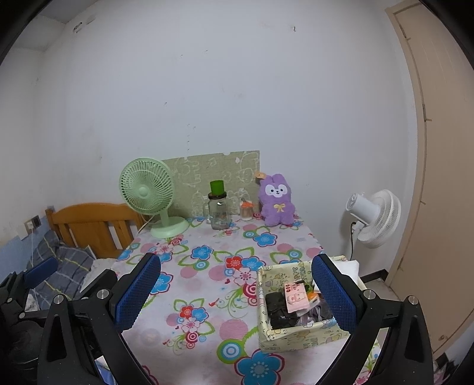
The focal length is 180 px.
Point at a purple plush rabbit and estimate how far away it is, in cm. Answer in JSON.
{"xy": [276, 202], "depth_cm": 69.6}
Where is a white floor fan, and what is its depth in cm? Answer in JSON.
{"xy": [373, 216], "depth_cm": 64.3}
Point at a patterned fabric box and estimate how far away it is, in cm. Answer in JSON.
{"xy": [284, 331], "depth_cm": 20.1}
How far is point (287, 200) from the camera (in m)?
0.71
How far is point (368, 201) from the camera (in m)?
0.66
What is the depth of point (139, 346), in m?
0.25
